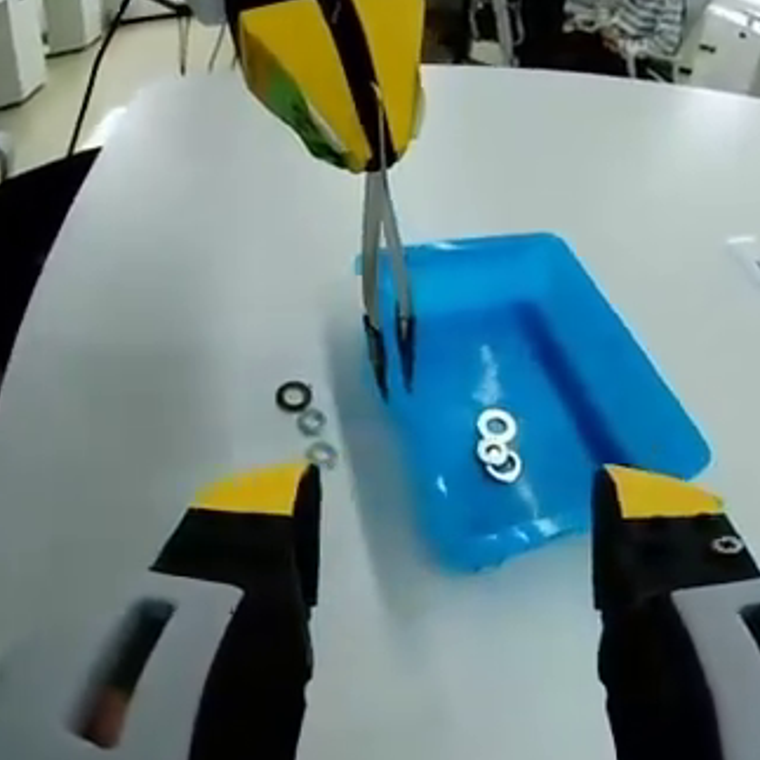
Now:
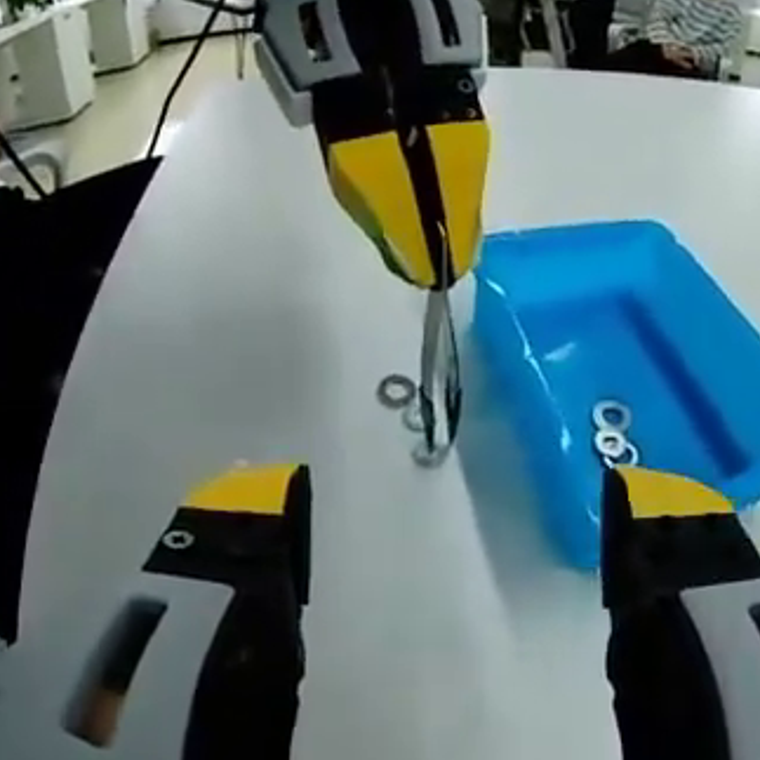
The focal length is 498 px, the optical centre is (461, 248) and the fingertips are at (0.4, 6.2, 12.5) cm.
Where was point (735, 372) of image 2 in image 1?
[620, 387]
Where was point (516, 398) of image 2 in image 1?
[405, 407]
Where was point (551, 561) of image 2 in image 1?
[433, 570]
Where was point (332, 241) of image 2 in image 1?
[247, 242]
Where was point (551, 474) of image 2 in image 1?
[434, 481]
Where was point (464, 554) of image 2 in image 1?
[351, 561]
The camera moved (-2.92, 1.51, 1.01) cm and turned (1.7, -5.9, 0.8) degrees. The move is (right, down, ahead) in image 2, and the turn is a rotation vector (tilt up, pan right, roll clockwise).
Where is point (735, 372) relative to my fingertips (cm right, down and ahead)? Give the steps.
Match in image 1: (620, 387)
Lens distortion: too large to triangulate
Estimated depth ≈ 21.6 cm
Right of the camera ≈ 13.7 cm
Down from the camera ≈ 6.2 cm
From the fingertips = (right, down, depth) - fingertips = (13.7, 6.2, 21.6) - (0.4, 6.2, 12.5) = (13.3, 0.0, 9.1) cm
Between the fingers? no
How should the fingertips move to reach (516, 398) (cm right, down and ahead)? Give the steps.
Match in image 1: (405, 407)
Lens distortion: too large to triangulate
Estimated depth ≈ 21.4 cm
Right of the camera ≈ 2.5 cm
Down from the camera ≈ 6.7 cm
From the fingertips = (right, down, depth) - fingertips = (2.5, 6.7, 21.4) - (0.4, 6.2, 12.5) = (2.1, 0.5, 8.9) cm
Between the fingers? no
